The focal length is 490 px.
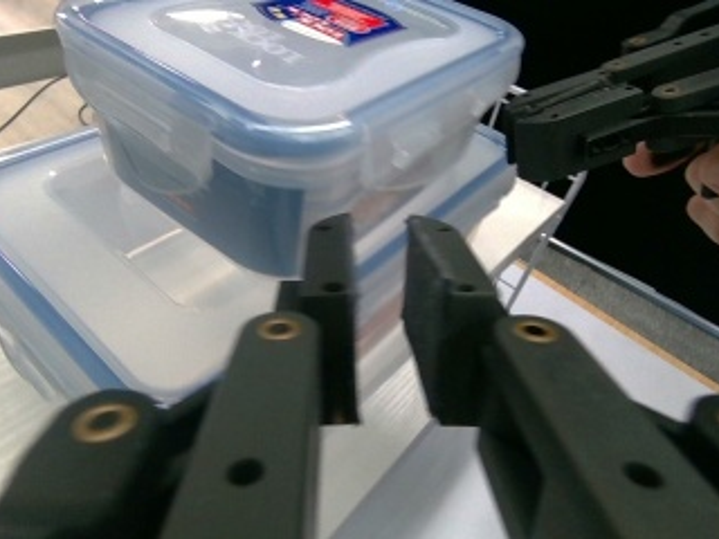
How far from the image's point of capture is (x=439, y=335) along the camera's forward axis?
0.280 feet

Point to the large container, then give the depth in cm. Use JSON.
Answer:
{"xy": [39, 259], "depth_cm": 13.2}

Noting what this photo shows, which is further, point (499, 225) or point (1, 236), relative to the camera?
point (499, 225)

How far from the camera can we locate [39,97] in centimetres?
189.7

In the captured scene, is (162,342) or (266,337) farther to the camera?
(162,342)

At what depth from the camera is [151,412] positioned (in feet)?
0.21

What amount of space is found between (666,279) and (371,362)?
1.52 m

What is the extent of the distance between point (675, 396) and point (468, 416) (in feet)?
1.64

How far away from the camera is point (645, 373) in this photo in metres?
0.50

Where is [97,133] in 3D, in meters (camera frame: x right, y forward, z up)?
(-0.096, 0.175, 0.050)

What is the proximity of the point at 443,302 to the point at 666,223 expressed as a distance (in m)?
1.51

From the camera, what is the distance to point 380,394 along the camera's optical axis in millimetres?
412

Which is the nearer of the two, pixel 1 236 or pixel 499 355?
pixel 499 355

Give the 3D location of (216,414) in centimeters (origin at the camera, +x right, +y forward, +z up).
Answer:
(-1.8, 6.0, -1.8)

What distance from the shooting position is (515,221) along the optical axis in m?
0.30

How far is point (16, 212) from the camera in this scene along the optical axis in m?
0.14

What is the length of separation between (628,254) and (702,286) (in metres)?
0.21

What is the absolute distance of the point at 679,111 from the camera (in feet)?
0.51
